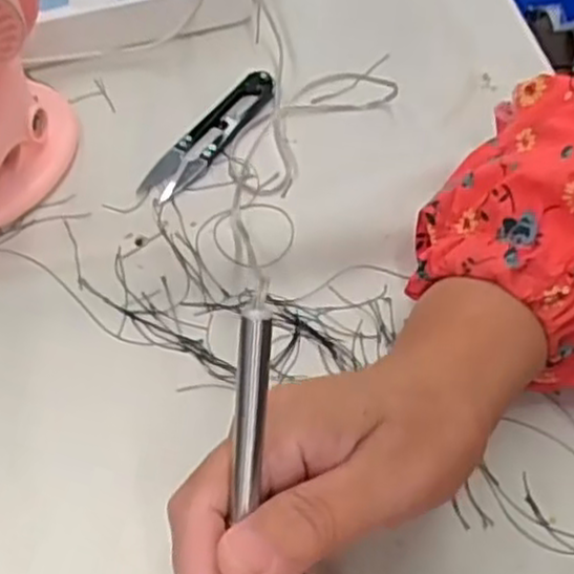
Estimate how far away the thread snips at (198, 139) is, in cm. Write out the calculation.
Endpoints: (140, 198), (266, 72)
True span ≈ 9.4 cm
Apparent span = √((266 - 140)² + (198 - 72)²) = 178 px
Focal length ≈ 790 px
Distance = focal length · true span / apparent span = 790 · 9.4 / 178 = 41.7 cm
